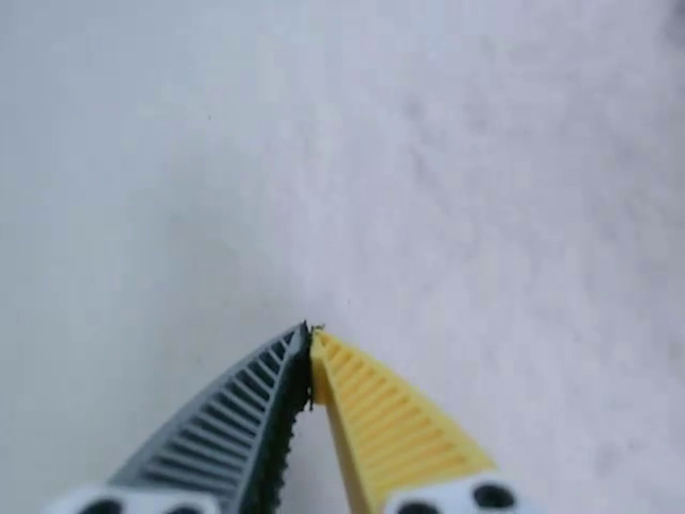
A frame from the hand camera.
| point 344,333 observed depth (cm) | 16.6 |
| depth reading for point 506,334 (cm) | 14.9 |
| depth to point 354,82 (cm) | 19.1 |
| farther from camera (point 373,286 vs point 71,341) | point 71,341 |
